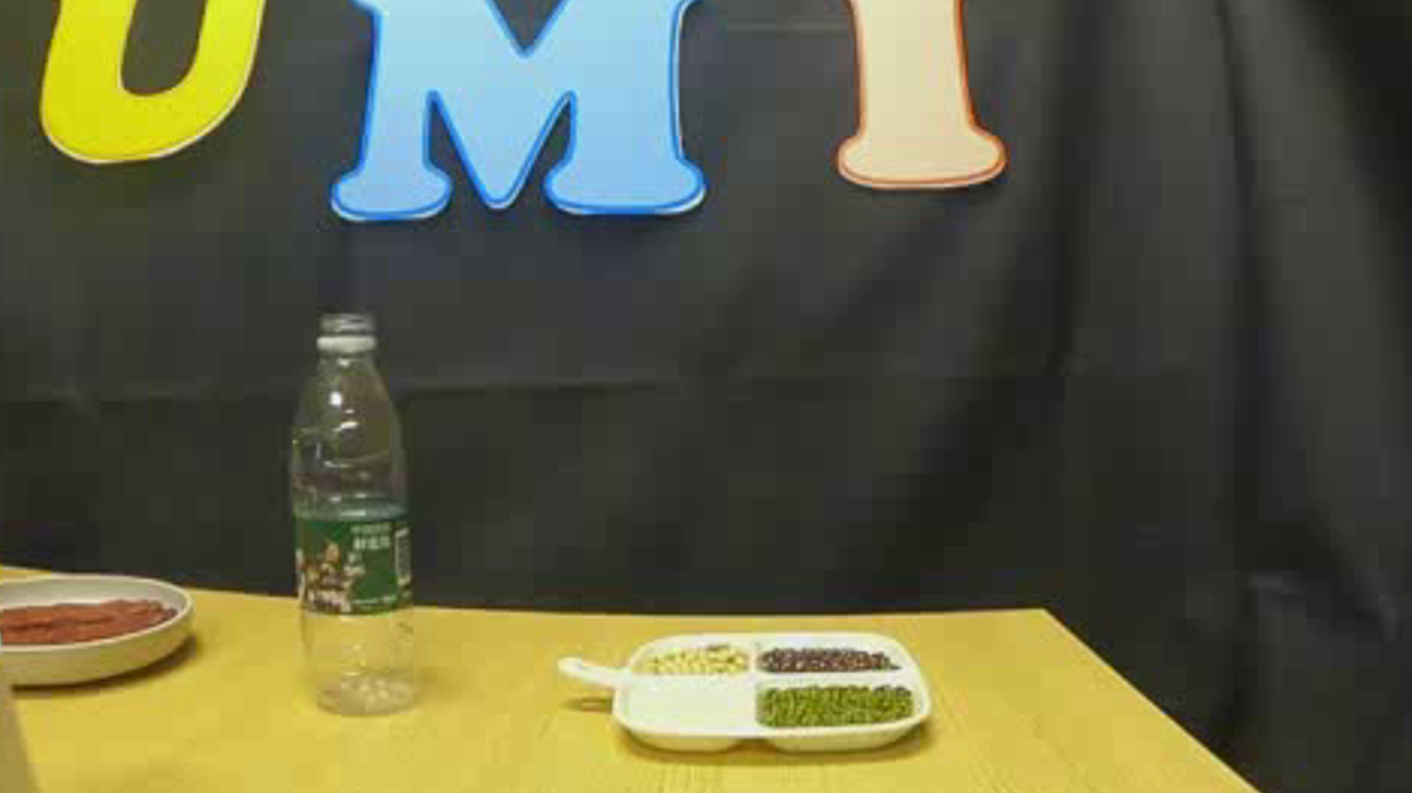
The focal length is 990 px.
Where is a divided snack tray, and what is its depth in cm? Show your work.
Pixel: (689, 713)
Endpoints: (610, 691), (930, 691)
Size in pixels = 930 - 610 = 320 px
Real size: about 14.8 cm
Depth = focal length * real size / size in pixels = 990 * 14.8 / 320 = 45.8 cm
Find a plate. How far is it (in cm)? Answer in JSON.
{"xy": [43, 661], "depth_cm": 40.9}
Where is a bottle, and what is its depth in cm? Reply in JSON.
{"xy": [354, 517], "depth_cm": 46.3}
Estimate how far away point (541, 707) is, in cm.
48.5
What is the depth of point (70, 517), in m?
0.79
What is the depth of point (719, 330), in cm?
87.3
